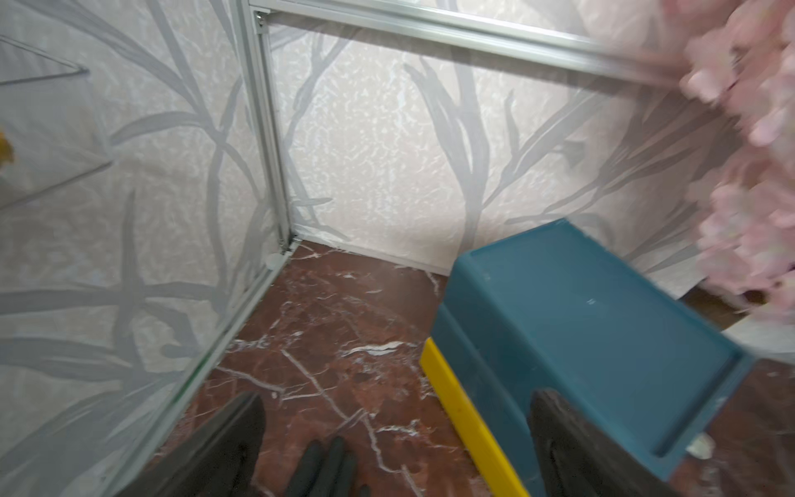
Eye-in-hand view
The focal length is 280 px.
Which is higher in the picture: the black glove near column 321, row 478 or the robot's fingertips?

The robot's fingertips are higher in the picture.

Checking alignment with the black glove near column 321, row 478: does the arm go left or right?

Left, I think.

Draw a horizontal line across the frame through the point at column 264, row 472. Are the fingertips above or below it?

The fingertips appear above the point at column 264, row 472 in the frame.

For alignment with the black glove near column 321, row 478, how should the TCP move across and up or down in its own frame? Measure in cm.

Go 8.3 cm to the left and 27.0 cm down.

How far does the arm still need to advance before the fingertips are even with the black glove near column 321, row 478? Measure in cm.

Roughly 10.6 cm ahead of the tips.

